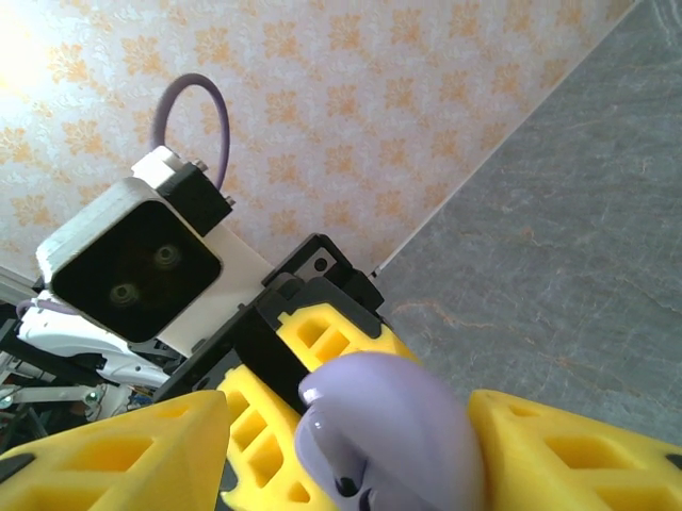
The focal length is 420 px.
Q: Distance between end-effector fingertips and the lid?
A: About 0.6 inches.
